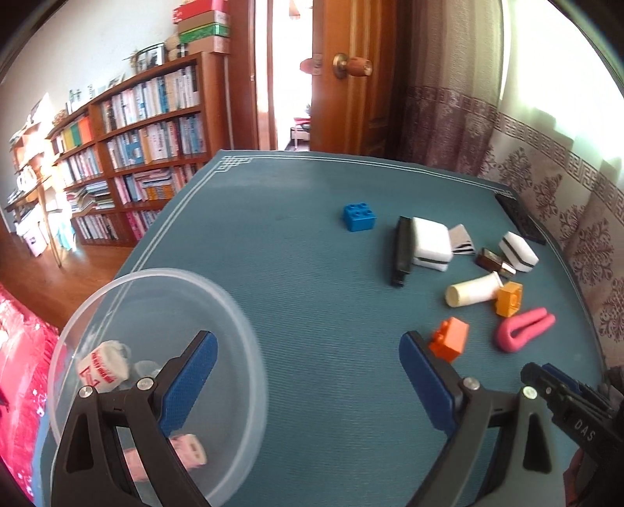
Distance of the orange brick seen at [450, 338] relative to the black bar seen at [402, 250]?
10.5 cm.
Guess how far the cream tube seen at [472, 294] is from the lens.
20.6 cm.
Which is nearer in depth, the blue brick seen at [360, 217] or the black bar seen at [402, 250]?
The black bar.
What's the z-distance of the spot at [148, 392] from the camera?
5.7 cm.
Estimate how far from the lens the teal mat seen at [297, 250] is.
27.0 cm.
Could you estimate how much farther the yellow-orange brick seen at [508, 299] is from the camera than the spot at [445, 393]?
12.9 cm.
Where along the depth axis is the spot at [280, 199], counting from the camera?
35.1 cm.
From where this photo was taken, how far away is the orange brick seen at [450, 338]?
16.0 cm.
